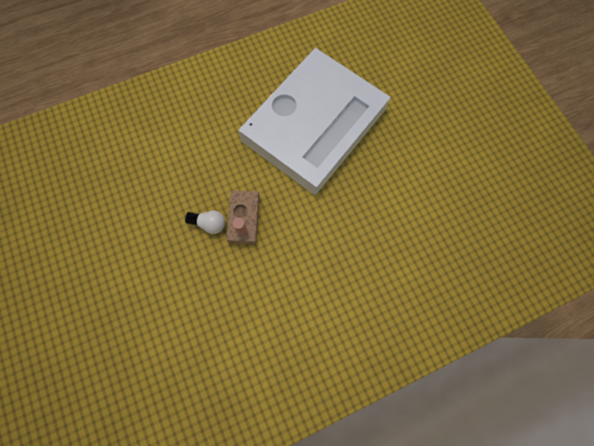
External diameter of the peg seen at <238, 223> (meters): 0.014 metres
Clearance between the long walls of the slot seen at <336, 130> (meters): 0.027 metres
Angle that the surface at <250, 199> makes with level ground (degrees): 0 deg
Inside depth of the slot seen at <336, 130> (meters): 0.008 metres
